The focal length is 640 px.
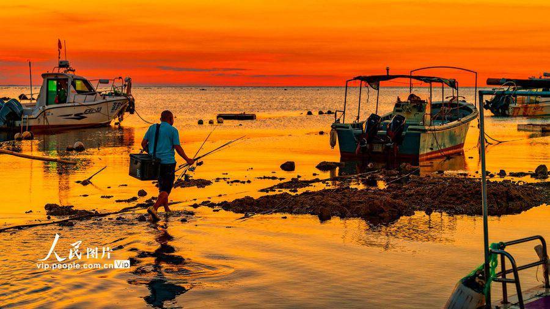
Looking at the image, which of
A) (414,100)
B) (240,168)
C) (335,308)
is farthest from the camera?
(414,100)

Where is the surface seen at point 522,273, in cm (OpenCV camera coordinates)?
(330, 158, 858)

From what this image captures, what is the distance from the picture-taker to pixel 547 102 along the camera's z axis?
2109 inches

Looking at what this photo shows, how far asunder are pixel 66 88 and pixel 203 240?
3062 cm

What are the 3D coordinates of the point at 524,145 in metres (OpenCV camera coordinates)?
(11.36, -0.40, 29.38)

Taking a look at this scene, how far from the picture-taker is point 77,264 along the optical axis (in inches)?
348

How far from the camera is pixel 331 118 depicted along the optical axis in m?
63.6

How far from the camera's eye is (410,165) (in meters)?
20.8

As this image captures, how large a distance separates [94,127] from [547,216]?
34130mm

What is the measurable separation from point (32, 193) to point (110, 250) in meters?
6.71

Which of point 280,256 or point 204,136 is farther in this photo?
point 204,136

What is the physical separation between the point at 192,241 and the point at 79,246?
5.62 ft

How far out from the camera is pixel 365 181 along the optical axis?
57.5 feet

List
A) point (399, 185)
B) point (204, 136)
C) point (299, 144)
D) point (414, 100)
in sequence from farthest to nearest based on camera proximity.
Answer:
point (204, 136) > point (299, 144) > point (414, 100) > point (399, 185)

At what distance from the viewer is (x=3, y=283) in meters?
7.87

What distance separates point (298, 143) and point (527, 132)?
1490 centimetres

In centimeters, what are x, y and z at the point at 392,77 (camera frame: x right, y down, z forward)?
(433, -284, 2386)

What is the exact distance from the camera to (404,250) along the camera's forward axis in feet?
32.1

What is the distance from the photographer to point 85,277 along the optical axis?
27.1ft

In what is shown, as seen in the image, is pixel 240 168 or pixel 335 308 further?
pixel 240 168

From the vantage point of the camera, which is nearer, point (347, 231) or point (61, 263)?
point (61, 263)

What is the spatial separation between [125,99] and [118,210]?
31.8 m

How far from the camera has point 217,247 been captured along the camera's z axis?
389 inches
